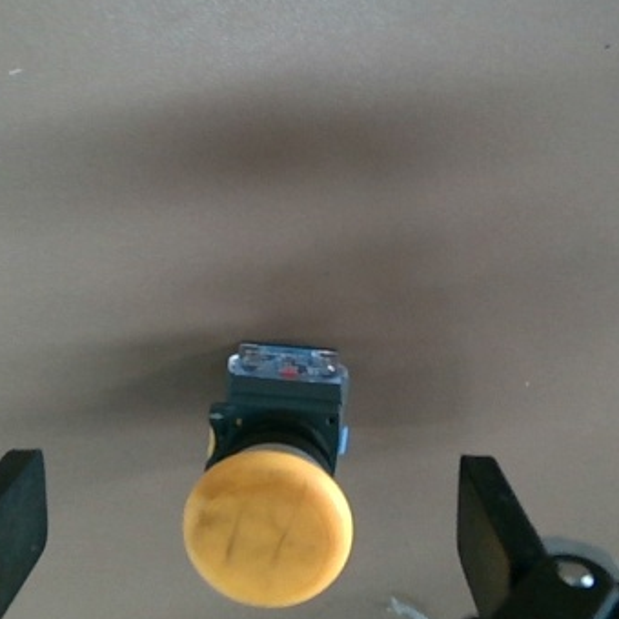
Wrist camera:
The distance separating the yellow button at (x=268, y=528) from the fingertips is 1.2 centimetres.
